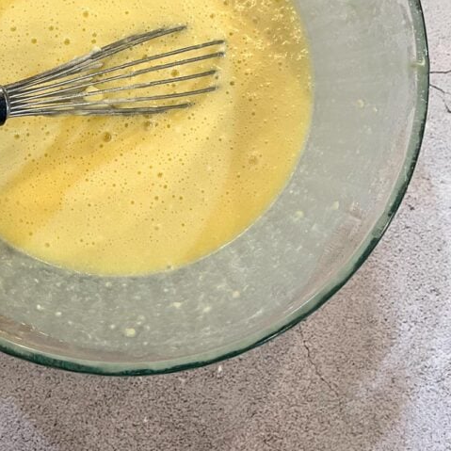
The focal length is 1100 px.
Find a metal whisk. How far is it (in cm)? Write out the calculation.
Location: (123, 78)
Edges: (7, 103), (223, 54)
Size in the image = √((223 − 7)² + (103 − 54)²) = 221 px
True size ≈ 10.2 cm
Distance from the camera = focal length × true size ÷ size in the image = 1100 × 10.2 ÷ 221 = 50.8 cm
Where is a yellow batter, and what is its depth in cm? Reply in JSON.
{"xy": [121, 159], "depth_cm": 51.8}
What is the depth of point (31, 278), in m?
0.51
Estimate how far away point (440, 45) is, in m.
0.55
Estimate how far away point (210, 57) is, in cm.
52.2
